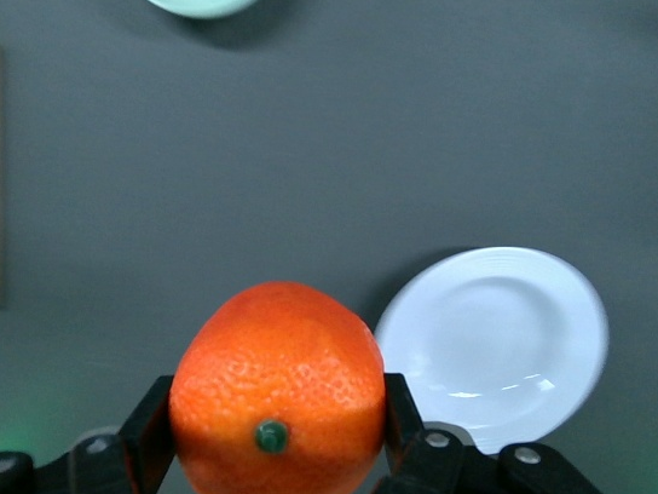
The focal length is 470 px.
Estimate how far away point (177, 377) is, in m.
0.141
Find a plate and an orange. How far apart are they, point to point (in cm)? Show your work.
Plate: pixel (495, 338), depth ≈ 46.6 cm
Orange: pixel (277, 395), depth ≈ 12.7 cm
Offset across the image ≈ 20.1 cm
Depth offset = 46.6 − 12.7 = 33.9 cm
Total distance = √(offset across the image² + depth offset²) = √(20.1² + 33.9²) = 39.4 cm
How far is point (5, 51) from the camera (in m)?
0.386
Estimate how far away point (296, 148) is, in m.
0.417
